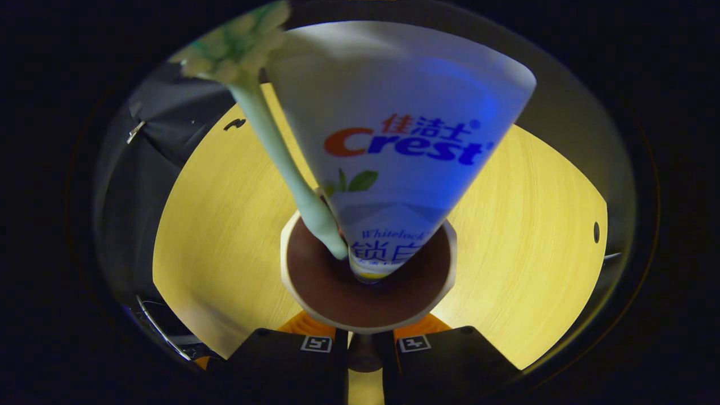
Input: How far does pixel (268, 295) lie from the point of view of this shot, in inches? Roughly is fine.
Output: About 7 inches.
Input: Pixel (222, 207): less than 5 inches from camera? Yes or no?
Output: No.
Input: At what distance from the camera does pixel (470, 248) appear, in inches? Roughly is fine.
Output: I'd estimate 7 inches.
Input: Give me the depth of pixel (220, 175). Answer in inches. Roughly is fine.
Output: Pixel (220, 175) sits about 11 inches away.
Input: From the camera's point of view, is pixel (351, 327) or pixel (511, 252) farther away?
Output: Pixel (511, 252) sits farther back.
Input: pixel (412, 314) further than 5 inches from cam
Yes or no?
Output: No.
